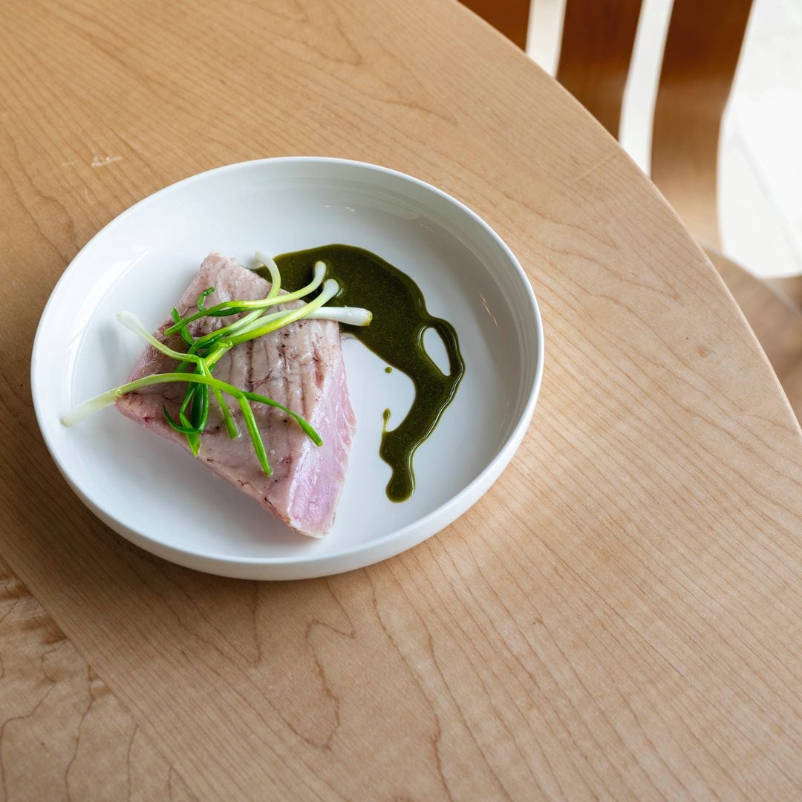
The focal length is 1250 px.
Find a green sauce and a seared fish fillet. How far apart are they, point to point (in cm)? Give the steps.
Green sauce: pixel (388, 343), depth ≈ 50.3 cm
Seared fish fillet: pixel (273, 376), depth ≈ 47.8 cm
Gap in the image plane ≈ 4.6 cm
Depth gap = 50.3 - 47.8 = 2.5 cm
Straight-line distance = √(gap in the image plane² + depth gap²) = √(4.6² + 2.5²) = 5.2 cm
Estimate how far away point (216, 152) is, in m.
0.560
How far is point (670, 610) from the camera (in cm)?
43.8
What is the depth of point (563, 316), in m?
0.510
